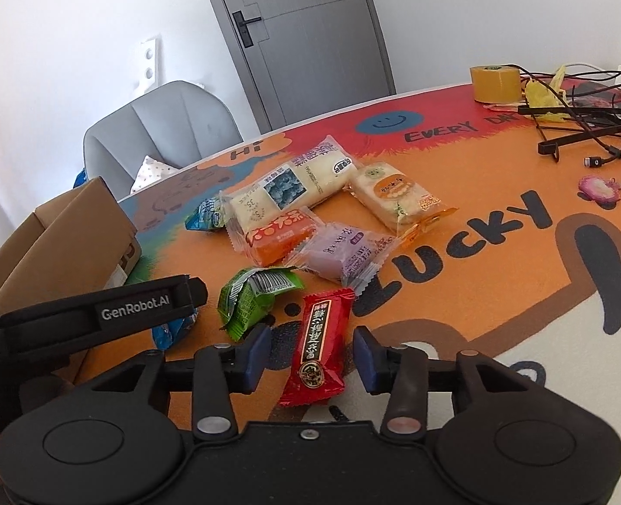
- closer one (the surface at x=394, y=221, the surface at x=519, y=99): The surface at x=394, y=221
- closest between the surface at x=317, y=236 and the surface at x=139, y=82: The surface at x=317, y=236
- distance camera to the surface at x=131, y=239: 28.3 cm
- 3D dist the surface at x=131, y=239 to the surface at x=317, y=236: 19.5 cm
